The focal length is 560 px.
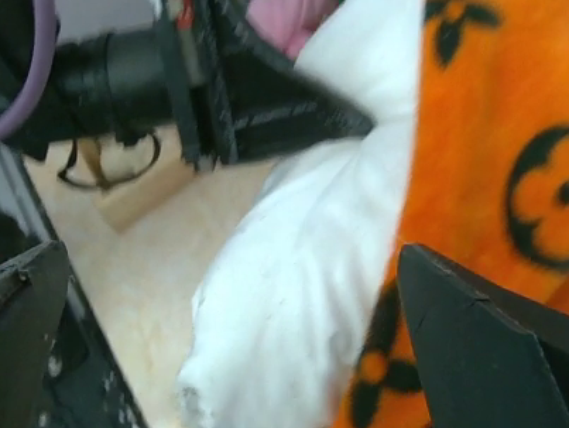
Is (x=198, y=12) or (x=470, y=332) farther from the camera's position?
(x=198, y=12)

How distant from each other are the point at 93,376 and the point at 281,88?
390mm

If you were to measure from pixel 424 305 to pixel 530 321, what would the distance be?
0.127 ft

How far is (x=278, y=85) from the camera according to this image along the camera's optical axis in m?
0.29

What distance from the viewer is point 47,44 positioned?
0.792 ft

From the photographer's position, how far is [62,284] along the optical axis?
0.14m

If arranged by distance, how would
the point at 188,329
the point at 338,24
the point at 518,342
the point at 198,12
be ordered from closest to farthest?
the point at 518,342 < the point at 198,12 < the point at 338,24 < the point at 188,329

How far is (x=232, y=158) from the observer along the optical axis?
0.971 feet

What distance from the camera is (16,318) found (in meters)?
0.11

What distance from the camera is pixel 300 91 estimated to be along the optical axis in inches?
11.38

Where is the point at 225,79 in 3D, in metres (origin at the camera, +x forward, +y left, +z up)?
(0.276, 0.030, 0.068)

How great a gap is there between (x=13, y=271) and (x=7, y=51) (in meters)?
0.17

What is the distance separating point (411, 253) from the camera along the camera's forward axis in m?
0.14

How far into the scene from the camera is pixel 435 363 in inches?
4.97

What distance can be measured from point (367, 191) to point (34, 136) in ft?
0.59

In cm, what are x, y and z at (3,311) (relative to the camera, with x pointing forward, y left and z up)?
(10.6, 5.5, -1.9)

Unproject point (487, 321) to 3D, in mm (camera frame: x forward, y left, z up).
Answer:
(100, -35, -19)

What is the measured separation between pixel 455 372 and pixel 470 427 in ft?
0.04

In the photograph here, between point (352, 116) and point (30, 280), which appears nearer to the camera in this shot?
point (30, 280)

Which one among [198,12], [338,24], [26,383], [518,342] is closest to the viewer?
[518,342]

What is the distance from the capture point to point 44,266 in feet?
0.42

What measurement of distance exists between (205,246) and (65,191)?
232 millimetres
